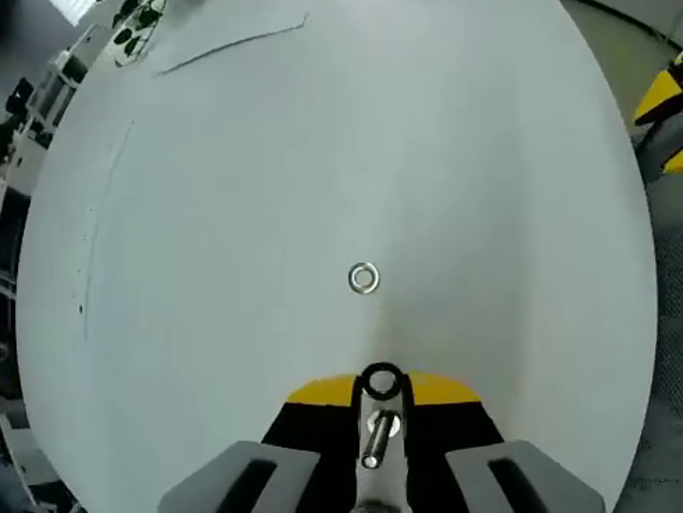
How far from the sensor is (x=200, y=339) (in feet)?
0.685

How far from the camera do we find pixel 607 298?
0.452ft

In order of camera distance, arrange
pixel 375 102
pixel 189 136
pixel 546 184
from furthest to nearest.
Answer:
pixel 189 136, pixel 375 102, pixel 546 184

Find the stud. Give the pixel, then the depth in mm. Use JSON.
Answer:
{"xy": [375, 442], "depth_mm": 124}

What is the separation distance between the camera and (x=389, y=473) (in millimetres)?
157

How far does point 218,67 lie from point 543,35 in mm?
368

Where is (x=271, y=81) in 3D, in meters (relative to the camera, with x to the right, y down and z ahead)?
(-0.073, -0.168, 0.243)

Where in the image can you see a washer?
(382, 384)

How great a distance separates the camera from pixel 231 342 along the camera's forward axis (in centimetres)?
20.1

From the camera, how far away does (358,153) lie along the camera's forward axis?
0.203m

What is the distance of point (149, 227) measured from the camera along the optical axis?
0.248m

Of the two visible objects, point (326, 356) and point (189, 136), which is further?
point (189, 136)

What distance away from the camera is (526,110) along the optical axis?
176mm

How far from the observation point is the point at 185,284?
0.728 ft

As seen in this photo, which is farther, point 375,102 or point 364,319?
point 375,102

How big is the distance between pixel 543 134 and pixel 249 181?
235 mm

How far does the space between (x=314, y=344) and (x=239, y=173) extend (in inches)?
5.83

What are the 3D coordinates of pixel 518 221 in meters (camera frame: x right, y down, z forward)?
(0.115, -0.022, 0.166)

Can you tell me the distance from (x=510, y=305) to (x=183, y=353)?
0.248m
